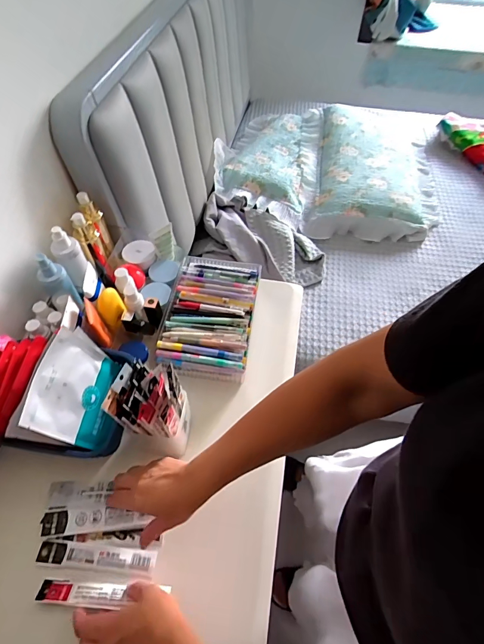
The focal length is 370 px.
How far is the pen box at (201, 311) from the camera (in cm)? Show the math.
Opposite edges: (216, 259), (199, 375)
Actual size ≈ 22.6 cm
Size in pixels = √((216 − 199)² + (375 − 259)²) = 117 px
Distance = focal length × actual size / size in pixels = 370 × 22.6 / 117 = 71.5 cm
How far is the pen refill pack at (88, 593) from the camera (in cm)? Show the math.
Opposite edges: (38, 592), (126, 597)
Actual size ≈ 11.2 cm
Size in pixels = √((126 − 38)² + (597 − 592)²) = 88 px
Distance = focal length × actual size / size in pixels = 370 × 11.2 / 88 = 47.1 cm
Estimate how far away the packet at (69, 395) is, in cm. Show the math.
Opposite edges: (79, 327), (41, 434)
Actual size ≈ 15.5 cm
Size in pixels = √((79 − 41)² + (434 − 327)²) = 114 px
Distance = focal length × actual size / size in pixels = 370 × 15.5 / 114 = 50.3 cm
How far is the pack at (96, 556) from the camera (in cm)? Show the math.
Opposite edges: (38, 551), (155, 565)
Actual size ≈ 16.0 cm
Size in pixels = √((155 − 38)² + (565 − 551)²) = 118 px
Distance = focal length × actual size / size in pixels = 370 × 16.0 / 118 = 50.2 cm
